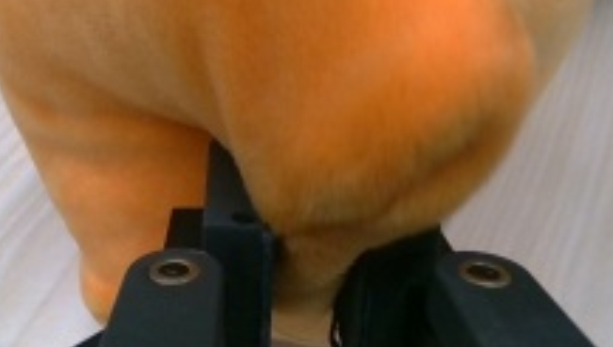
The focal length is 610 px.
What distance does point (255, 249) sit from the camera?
0.253 ft

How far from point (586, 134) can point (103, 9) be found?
14.7 centimetres

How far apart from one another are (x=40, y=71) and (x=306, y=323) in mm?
54

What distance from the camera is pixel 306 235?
79 millimetres

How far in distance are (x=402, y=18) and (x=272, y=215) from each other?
0.029m

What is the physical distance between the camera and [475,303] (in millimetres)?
70

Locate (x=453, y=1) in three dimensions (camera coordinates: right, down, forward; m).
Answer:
(0.015, -0.018, 0.064)

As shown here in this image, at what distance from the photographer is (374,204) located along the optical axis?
0.237 ft

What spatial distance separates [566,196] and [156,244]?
11.4cm

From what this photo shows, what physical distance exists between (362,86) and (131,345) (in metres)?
0.036

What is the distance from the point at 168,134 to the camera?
0.301 ft

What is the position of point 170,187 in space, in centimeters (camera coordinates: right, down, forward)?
(-2.2, 0.2, 9.7)

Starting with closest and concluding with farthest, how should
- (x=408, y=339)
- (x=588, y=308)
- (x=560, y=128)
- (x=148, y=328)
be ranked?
(x=148, y=328) → (x=408, y=339) → (x=588, y=308) → (x=560, y=128)

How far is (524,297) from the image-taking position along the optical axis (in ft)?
0.231

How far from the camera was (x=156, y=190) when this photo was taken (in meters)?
0.097

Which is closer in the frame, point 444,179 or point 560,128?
point 444,179

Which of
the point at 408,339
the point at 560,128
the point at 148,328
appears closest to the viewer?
the point at 148,328

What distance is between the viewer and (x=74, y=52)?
8.1cm

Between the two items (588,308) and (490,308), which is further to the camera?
(588,308)

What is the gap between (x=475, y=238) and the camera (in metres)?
0.161

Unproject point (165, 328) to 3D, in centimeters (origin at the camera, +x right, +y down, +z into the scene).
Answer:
(-1.4, 1.6, 6.1)

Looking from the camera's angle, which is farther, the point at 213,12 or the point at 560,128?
the point at 560,128
